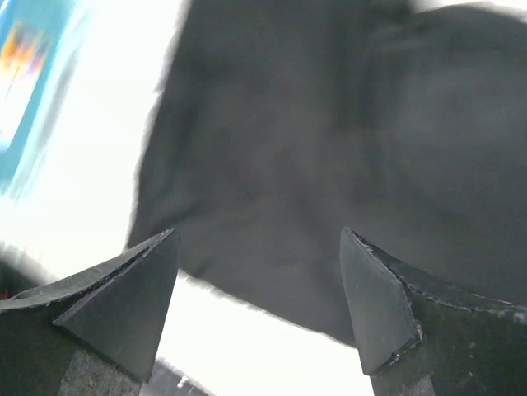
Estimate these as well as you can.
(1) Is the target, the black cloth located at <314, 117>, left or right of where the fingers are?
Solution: right
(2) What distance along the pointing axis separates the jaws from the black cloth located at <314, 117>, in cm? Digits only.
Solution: 17.3
